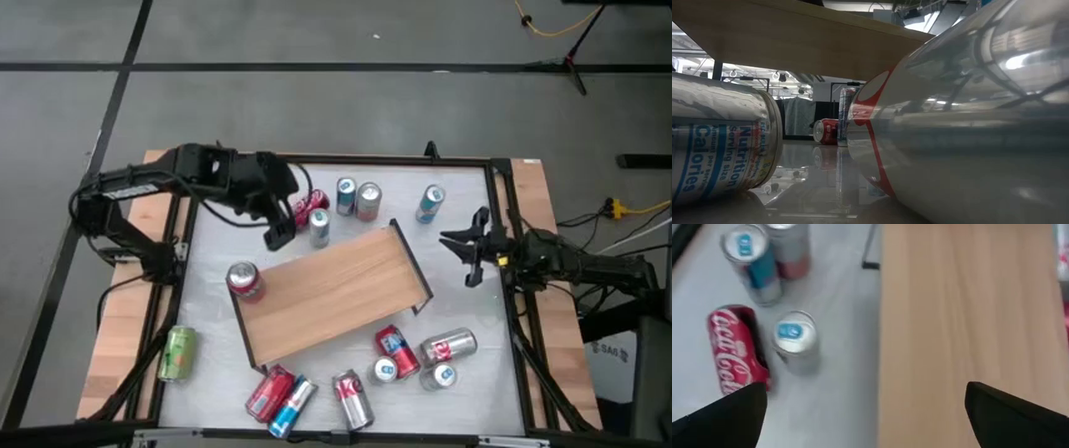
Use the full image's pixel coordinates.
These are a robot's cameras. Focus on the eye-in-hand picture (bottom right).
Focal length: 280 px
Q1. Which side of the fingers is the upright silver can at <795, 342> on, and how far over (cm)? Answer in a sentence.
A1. Taken left-right from the claw, the upright silver can at <795, 342> is located 5.3 cm to the left.

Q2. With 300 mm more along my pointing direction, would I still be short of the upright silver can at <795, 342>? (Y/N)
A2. N

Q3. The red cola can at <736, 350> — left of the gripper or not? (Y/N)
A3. Y

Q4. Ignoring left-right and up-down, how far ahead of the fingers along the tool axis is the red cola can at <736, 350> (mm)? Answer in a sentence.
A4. In the gripper's forward direction, the gap from the tips to the red cola can at <736, 350> measures 222 mm.

